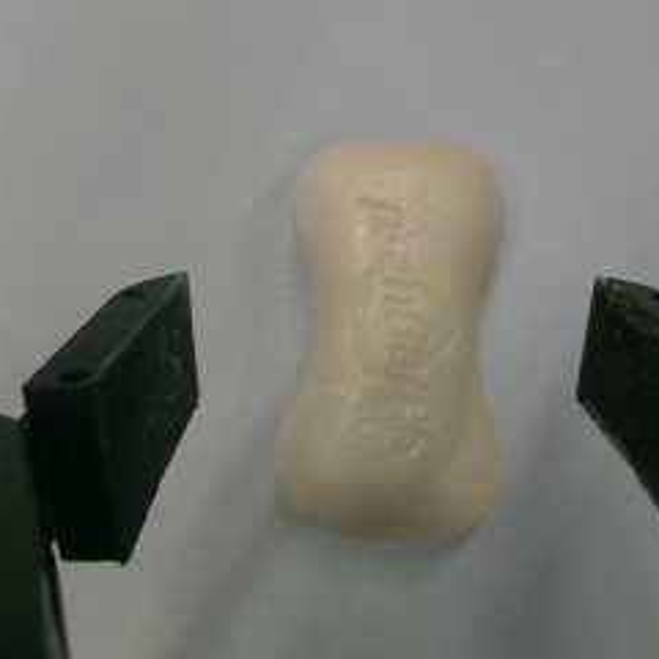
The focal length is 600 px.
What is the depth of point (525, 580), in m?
0.151
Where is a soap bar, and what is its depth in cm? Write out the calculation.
Pixel: (388, 457)
Endpoints: (387, 536), (391, 141)
Span in the image = √((391 − 387)² + (536 − 141)²) = 395 px
True span ≈ 8.9 cm
Depth = focal length × true span ÷ span in the image = 600 × 8.9 ÷ 395 = 13.5 cm
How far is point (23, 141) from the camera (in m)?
0.165
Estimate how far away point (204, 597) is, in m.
0.150
